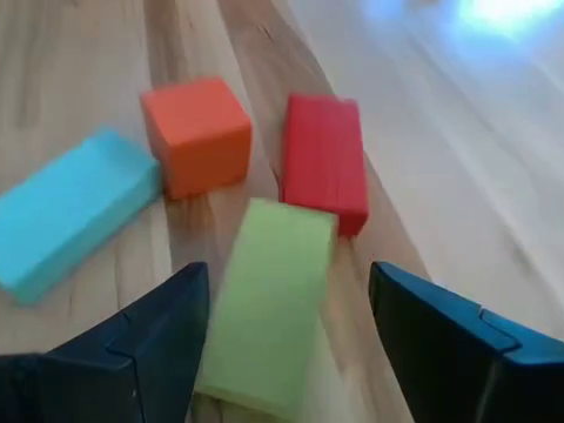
The width of the orange cube located at (196, 133) is 3.6 centimeters.
The distance between the camera and the light green bar located at (268, 299) comes out to 10.8 centimeters.
From the orange cube located at (196, 133) to the teal bar located at (51, 229) it is 5.4 centimeters.
From the camera's viewpoint, the farther of the red bar located at (324, 159) and the teal bar located at (51, 229) is the red bar.
The red bar located at (324, 159) measures 3.1 centimeters across.
